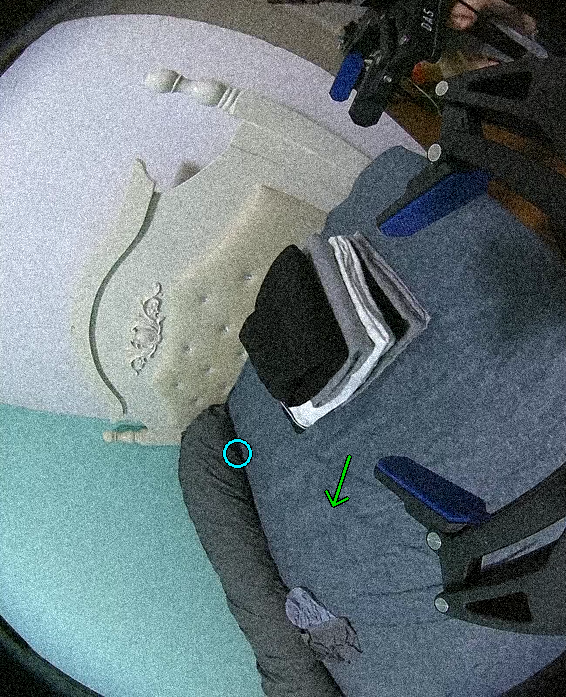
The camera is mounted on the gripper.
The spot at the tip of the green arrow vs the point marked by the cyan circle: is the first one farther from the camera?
No
